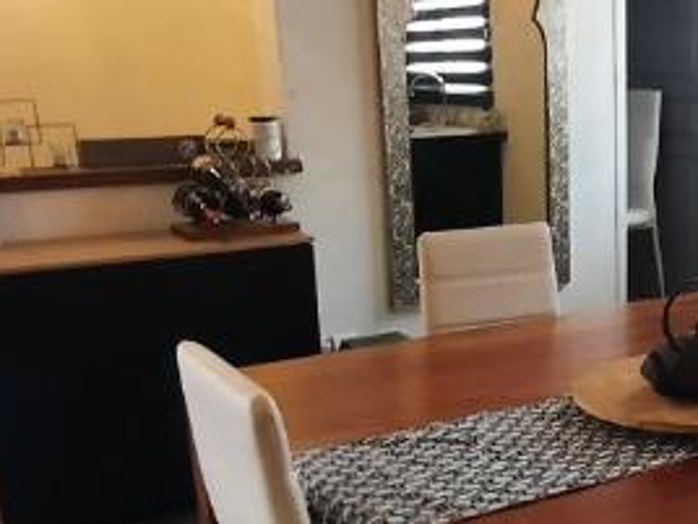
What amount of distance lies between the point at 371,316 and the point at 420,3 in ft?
3.35

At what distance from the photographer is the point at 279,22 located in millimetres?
3440

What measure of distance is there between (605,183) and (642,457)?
8.90ft

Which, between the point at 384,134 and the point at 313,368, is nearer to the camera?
the point at 313,368

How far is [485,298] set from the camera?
2437mm

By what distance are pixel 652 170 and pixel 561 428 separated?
3.22 m

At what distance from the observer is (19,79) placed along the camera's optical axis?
4.46 m

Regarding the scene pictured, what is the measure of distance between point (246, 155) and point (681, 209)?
216 cm

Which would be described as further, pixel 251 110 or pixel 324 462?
pixel 251 110

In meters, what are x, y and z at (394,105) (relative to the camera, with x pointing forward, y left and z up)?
(3.59, -0.17, 0.49)

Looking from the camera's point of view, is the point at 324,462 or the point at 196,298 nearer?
the point at 324,462

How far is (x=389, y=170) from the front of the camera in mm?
3641

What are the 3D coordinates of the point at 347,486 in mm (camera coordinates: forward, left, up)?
(1457, -6, -293)

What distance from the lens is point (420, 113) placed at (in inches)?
147

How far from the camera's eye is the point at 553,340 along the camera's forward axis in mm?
2124

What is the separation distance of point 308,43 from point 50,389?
1240 mm

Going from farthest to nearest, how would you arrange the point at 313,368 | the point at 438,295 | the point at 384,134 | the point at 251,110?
the point at 251,110 > the point at 384,134 > the point at 438,295 > the point at 313,368

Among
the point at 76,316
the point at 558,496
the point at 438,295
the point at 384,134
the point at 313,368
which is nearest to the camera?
the point at 558,496

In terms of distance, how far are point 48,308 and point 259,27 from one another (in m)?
1.13

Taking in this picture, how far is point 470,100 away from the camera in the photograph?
3.90 metres

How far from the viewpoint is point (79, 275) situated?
120 inches

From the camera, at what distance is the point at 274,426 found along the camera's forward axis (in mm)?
1220

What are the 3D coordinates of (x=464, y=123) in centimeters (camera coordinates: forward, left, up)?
(392, -43, 48)
